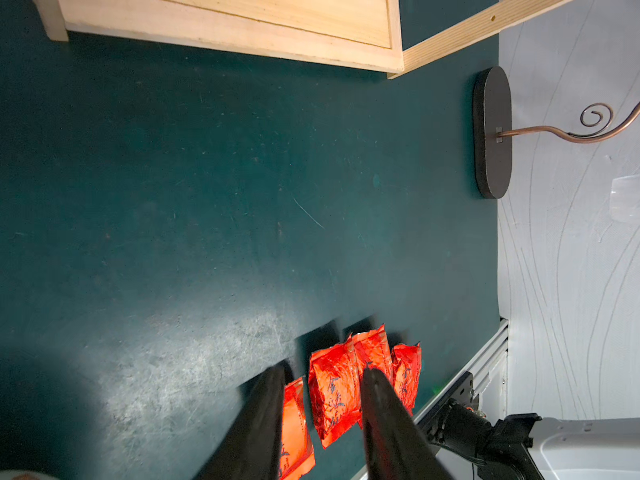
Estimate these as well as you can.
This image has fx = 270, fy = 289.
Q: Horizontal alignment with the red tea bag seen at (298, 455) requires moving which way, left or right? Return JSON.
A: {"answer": "left"}
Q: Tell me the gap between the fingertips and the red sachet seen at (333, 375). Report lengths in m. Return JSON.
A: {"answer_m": 0.184}
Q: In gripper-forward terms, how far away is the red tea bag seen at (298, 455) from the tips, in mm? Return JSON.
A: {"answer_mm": 71}
